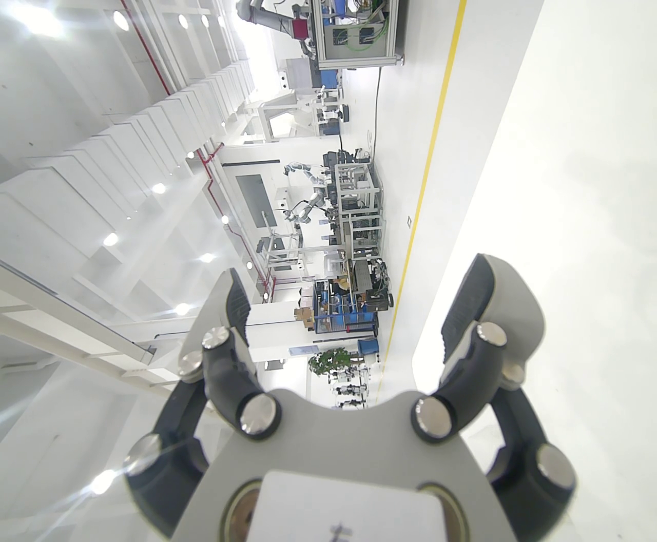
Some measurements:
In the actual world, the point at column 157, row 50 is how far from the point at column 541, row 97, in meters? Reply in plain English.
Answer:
The distance from the point at column 157, row 50 to the point at column 541, row 97 is 7.022 m.
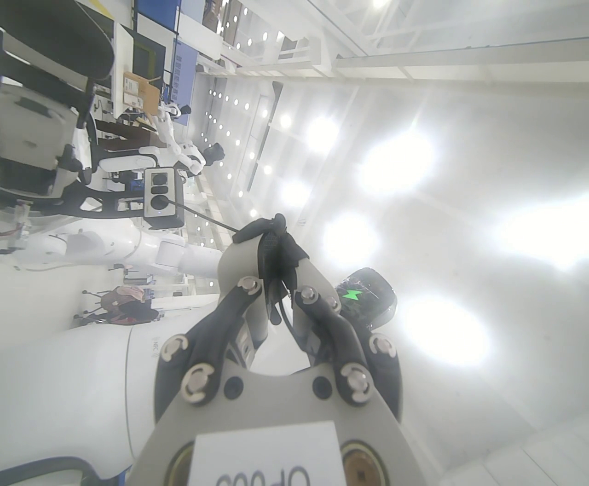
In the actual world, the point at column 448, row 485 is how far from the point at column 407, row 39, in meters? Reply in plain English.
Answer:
The distance from the point at column 448, row 485 to the point at column 407, row 39 is 6.507 m.
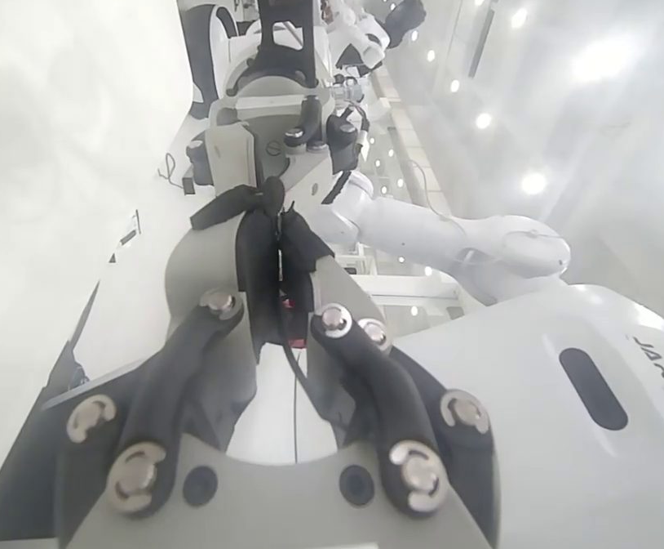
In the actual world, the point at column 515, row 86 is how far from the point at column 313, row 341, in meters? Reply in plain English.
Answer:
The distance from the point at column 515, row 86 to the point at column 313, row 341 is 5.935 m.
